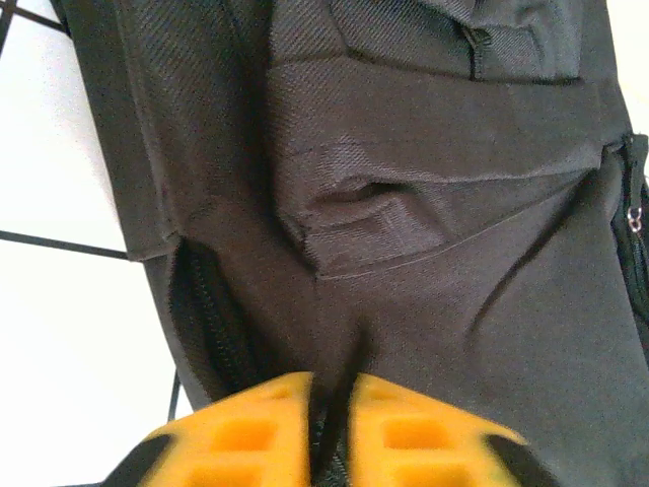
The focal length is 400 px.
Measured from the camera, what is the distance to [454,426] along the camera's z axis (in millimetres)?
67

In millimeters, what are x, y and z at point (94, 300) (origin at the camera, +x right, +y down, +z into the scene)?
(-102, 25, 179)

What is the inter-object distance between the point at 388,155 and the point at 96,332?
14.9cm

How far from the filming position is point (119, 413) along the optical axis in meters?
0.178

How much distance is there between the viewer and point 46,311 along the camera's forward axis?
6.66 inches

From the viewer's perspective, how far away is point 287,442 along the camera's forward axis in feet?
0.205

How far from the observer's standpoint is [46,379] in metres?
0.166

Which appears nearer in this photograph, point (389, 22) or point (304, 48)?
point (304, 48)

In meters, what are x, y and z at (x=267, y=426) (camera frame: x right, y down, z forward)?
(-0.010, 0.032, 0.070)

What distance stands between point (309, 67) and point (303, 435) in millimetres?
85

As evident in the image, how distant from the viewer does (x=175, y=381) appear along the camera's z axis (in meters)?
0.191

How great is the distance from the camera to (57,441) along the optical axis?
166 mm

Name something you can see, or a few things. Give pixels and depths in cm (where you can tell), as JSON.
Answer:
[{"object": "backpack", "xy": [427, 265]}, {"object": "toothed zipper", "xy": [208, 314], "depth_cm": 9.8}]

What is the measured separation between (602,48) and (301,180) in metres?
0.250

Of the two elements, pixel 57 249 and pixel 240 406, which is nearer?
pixel 240 406

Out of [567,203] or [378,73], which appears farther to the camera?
[567,203]

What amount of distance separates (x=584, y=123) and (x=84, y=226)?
254 mm

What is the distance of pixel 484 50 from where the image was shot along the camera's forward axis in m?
0.157
